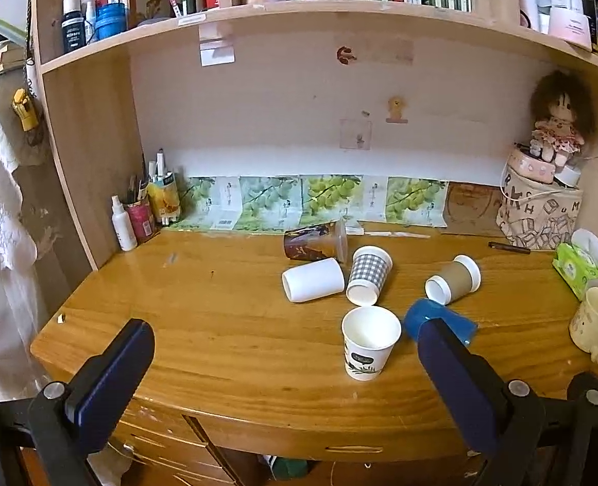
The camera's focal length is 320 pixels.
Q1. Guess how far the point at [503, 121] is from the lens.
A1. About 60.2 cm.

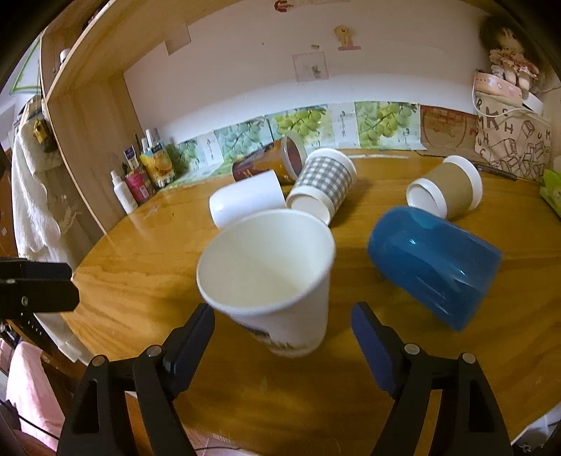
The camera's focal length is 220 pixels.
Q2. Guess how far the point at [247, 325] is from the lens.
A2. About 9.8 cm.

